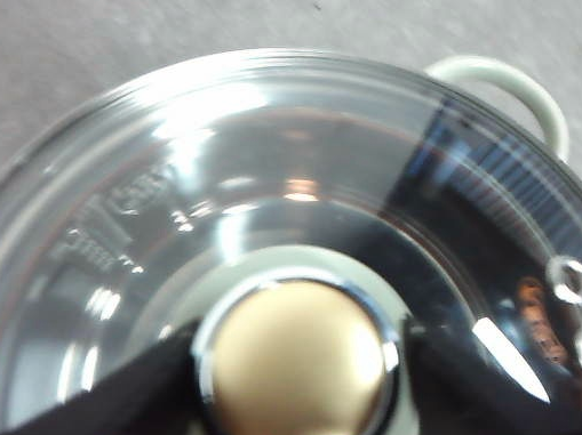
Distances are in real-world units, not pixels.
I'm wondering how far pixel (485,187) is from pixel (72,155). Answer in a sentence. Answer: The segment joining pixel (72,155) and pixel (485,187) has a length of 6.0 inches.
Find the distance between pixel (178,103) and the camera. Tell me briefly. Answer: The depth of pixel (178,103) is 7.7 inches.
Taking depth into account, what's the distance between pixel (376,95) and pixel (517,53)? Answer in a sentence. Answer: Taking depth into account, pixel (376,95) and pixel (517,53) are 8.4 inches apart.
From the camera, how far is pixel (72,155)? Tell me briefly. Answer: Pixel (72,155) appears at a camera distance of 7.4 inches.
